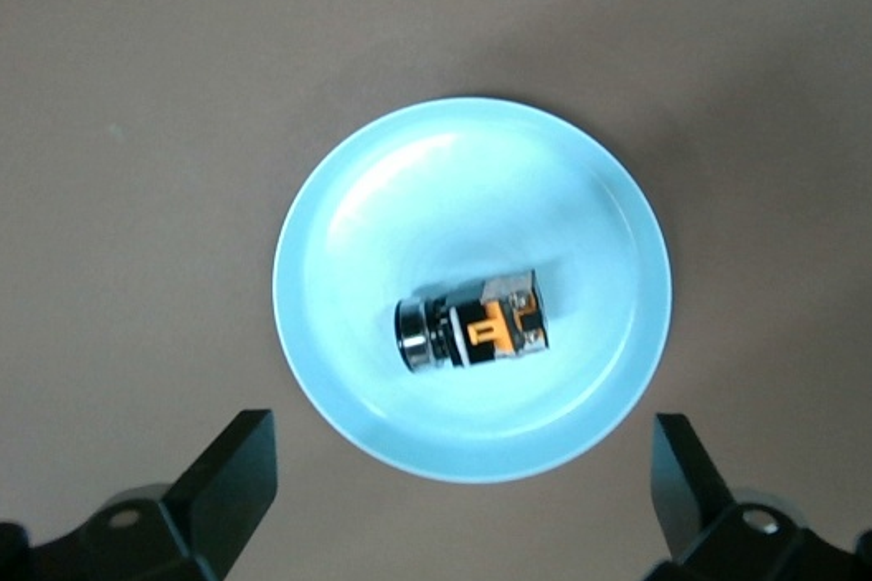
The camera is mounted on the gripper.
Question: is the gripper right of the blue plate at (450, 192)
Answer: Yep

Question: If the hand keeps moving straight where it points, how far until the fingertips are level with the blue plate?
Answer: About 142 mm

Question: Up or down, and how much, to bring the fingers in line with the blue plate in the wrist camera picture?
Answer: Up 57 mm

